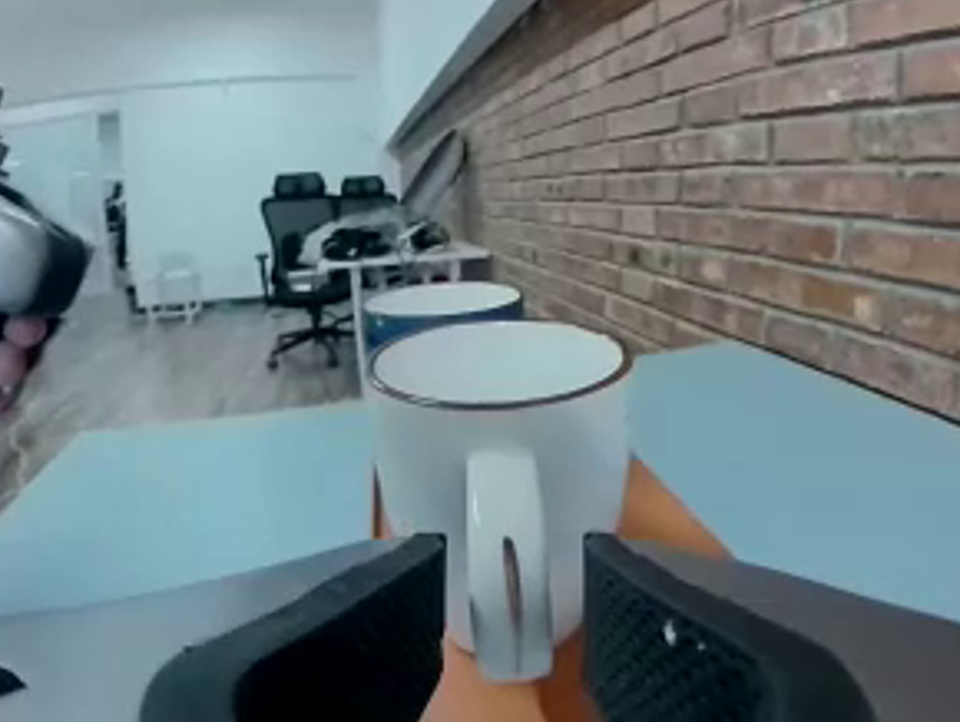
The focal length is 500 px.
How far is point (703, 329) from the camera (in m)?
0.703
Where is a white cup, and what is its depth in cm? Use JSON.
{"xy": [501, 428], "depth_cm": 11.1}
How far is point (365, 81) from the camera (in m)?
4.053
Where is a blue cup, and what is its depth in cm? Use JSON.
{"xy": [412, 309], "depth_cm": 21.6}
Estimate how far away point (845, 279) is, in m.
0.469
